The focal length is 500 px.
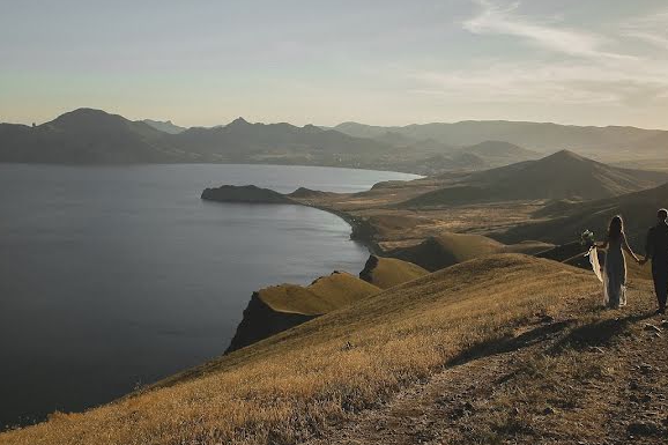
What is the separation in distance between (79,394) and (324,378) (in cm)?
4820

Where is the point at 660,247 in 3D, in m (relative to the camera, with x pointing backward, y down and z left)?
(-16.87, 0.91, -10.62)

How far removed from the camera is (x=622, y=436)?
8.93 m

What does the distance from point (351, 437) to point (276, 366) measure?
34.4 ft

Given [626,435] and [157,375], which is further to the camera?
[157,375]

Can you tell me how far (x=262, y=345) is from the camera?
128ft

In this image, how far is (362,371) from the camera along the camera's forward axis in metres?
14.5

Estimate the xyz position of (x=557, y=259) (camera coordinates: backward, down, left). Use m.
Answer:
(-57.12, 4.40, -24.90)

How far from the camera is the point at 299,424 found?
34.2 feet

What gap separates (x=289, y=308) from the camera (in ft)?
175

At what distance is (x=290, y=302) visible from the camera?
5509 cm

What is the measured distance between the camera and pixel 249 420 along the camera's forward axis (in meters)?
10.7

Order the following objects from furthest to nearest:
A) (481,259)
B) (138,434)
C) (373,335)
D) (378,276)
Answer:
(378,276) > (481,259) > (373,335) > (138,434)

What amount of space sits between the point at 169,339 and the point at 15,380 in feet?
70.2

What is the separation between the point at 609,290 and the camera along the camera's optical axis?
18749 millimetres

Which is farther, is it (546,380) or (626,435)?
(546,380)

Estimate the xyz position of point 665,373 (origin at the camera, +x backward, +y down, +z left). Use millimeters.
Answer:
(-11737, 3541, -7601)

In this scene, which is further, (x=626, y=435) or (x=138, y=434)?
(x=138, y=434)

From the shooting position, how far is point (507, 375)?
12.9 m

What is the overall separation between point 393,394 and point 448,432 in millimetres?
2956

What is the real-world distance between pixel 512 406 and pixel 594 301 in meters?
12.7

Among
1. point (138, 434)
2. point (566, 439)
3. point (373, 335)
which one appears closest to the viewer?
point (566, 439)

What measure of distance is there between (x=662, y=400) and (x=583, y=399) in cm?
144
